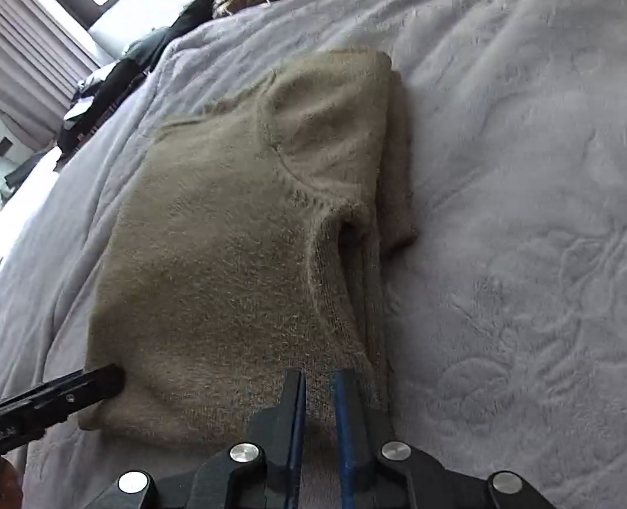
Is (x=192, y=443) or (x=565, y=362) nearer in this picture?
(x=565, y=362)

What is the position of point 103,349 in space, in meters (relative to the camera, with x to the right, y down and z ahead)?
(-0.131, 0.055, 0.192)

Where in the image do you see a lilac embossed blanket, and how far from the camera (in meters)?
[594,241], 0.103 meters

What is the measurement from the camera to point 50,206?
0.565 metres

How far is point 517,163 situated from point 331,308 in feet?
0.353

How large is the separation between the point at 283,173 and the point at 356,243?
0.191ft

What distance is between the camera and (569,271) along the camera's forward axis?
0.341 feet

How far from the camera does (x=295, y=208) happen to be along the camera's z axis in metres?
0.161

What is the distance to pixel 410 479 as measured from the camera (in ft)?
0.205

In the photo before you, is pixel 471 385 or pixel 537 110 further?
pixel 537 110

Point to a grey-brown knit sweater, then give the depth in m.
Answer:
[234, 254], 0.167 m

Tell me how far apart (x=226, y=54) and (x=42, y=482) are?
577 mm

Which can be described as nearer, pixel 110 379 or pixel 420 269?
pixel 420 269

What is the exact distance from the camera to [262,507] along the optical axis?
60mm

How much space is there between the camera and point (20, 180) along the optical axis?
4.011ft

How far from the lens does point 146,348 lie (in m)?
0.175

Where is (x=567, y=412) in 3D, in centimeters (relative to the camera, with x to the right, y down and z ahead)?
(7.6, 4.5, 8.1)

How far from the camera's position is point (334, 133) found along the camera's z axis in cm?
18.4

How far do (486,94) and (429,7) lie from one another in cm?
16.4
